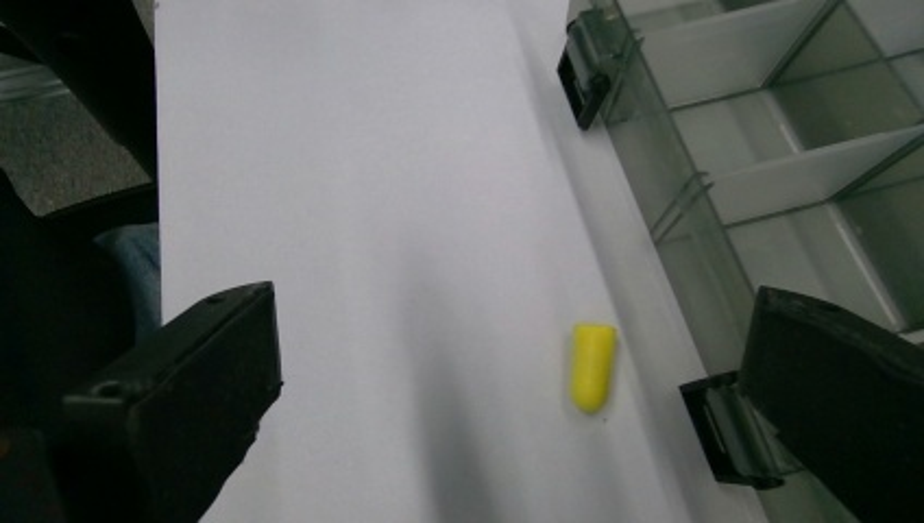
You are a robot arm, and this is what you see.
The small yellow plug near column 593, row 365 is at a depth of 13.6 cm.
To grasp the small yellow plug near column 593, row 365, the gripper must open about 1.3 cm.
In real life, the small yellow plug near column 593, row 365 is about 2.5 cm long.
